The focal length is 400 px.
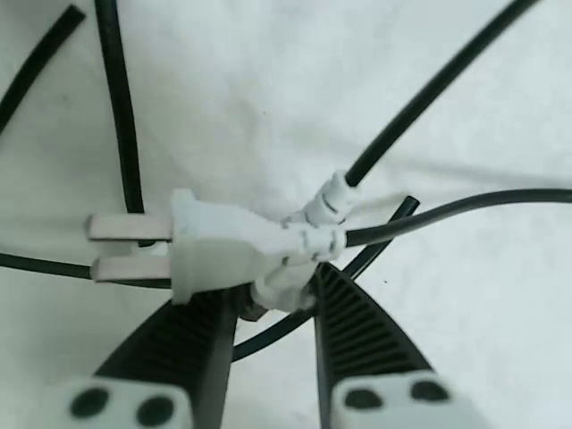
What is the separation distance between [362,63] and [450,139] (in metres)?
0.04

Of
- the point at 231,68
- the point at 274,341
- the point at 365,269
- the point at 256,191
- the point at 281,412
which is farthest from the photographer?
the point at 281,412

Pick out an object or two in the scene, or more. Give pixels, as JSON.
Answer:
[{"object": "white two-prong plug", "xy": [224, 246]}, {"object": "prongs", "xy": [126, 228]}]

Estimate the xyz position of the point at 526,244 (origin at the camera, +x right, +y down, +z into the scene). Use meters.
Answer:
(0.089, 0.011, 0.154)

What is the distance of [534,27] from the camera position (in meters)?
0.11

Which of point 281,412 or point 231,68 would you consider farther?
point 281,412

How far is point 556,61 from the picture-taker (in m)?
0.12

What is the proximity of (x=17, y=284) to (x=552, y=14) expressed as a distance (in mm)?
205

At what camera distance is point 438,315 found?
17.6 centimetres

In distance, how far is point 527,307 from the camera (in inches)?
6.85

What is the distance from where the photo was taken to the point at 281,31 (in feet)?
0.36

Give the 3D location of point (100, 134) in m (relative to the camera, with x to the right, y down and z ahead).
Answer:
(-0.060, -0.025, 0.126)

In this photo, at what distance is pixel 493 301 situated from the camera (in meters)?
0.17

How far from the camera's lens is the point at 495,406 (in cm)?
21.7

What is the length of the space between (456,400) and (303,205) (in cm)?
8.3

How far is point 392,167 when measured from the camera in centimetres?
13.4

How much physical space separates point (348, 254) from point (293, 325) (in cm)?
4.6

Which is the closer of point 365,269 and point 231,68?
point 231,68
